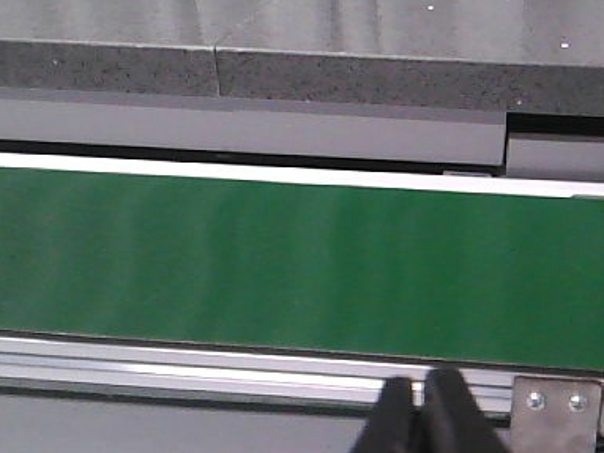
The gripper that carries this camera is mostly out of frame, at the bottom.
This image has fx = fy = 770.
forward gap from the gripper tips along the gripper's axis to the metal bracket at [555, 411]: 157 millimetres
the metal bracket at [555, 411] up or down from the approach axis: down
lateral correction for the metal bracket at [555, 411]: right
